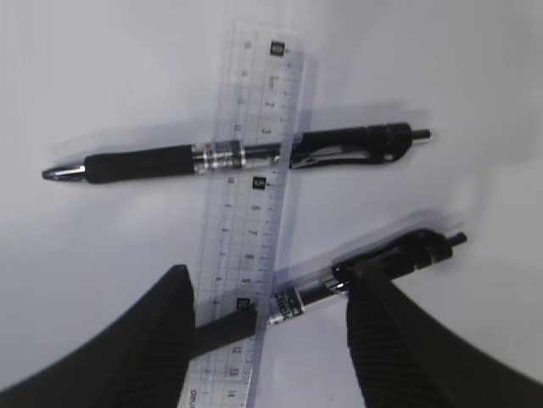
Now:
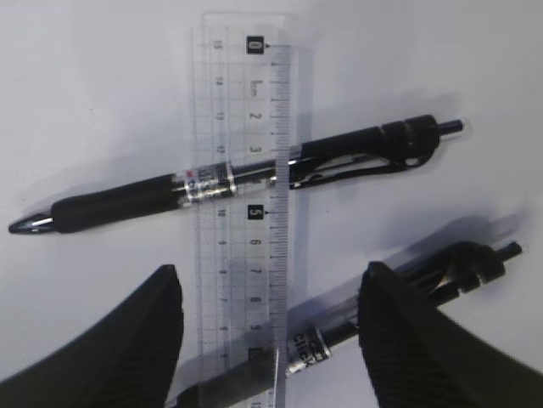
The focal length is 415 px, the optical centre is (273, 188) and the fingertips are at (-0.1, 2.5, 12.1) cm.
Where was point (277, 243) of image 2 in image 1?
[273, 211]
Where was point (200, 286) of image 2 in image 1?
[204, 240]
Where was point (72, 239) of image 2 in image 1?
[97, 191]
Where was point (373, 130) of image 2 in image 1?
[361, 129]
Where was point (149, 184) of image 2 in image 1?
[174, 150]
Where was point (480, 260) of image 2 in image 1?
[434, 245]
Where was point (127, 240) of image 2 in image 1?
[145, 197]
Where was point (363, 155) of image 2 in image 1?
[350, 147]
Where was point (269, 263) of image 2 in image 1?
[264, 226]
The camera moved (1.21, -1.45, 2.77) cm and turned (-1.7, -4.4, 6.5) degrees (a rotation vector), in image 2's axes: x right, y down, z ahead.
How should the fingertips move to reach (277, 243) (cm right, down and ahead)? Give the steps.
In image 1: (273, 211)
Lens distortion: small
With the camera's turn undone = (273, 211) rotated by (1.7, 4.4, -6.5) degrees = (307, 197)
Disparity in y = 197 - 243 = -46 px
Pixels from centre = 197 - 188 = 9 px
Depth = (focal length × move down - pixels from centre × move ahead) / disparity = (415 × (-1.45) - 9 × 2.77) / (-46) = (-601.75 - 24.93) / (-46) = -626.68 / (-46) = 13.6 cm
Right of the camera = (x - centre x) × depth / focal length = (277 - 273) × 13.6 / 415 = 0.1 cm
Down from the camera = (y - centre y) × depth / focal length = (243 - 188) × 13.6 / 415 = 1.8 cm
From the fingertips = (right, down, depth) - fingertips = (0.1, 1.8, 13.6) - (-0.1, 2.5, 12.1) = (0.2, -0.7, 1.5) cm
Would closing now pinch that exact spot? no
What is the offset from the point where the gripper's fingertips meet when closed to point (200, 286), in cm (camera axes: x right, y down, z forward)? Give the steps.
In image 1: (204, 240)
Lens distortion: small
With the camera's turn undone = (204, 240) rotated by (1.7, 4.4, -6.5) degrees = (242, 233)
Disparity in y = 233 - 286 = -53 px
Pixels from centre = 233 - 188 = 45 px
Depth = (focal length × move down - pixels from centre × move ahead) / disparity = (415 × (-1.45) - 45 × 2.77) / (-53) = (-601.75 - 124.65) / (-53) = -726.4 / (-53) = 13.7 cm
Right of the camera = (x - centre x) × depth / focal length = (200 - 273) × 13.7 / 415 = -2.4 cm
Down from the camera = (y - centre y) × depth / focal length = (286 - 188) × 13.7 / 415 = 3.2 cm
From the fingertips = (right, down, depth) - fingertips = (-2.4, 3.2, 13.7) - (-0.1, 2.5, 12.1) = (-2.3, 0.7, 1.6) cm
Would closing now pinch that exact spot? maybe
